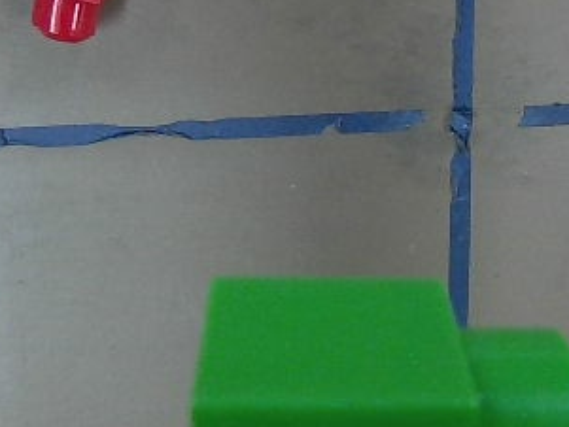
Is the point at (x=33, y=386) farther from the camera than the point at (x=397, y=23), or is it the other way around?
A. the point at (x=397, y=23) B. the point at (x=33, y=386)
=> B. the point at (x=33, y=386)
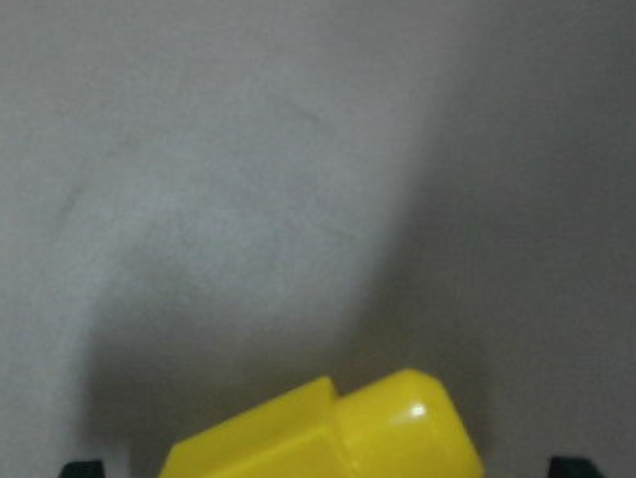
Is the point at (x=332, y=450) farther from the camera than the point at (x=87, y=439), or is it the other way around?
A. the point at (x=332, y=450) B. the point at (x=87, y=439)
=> B. the point at (x=87, y=439)
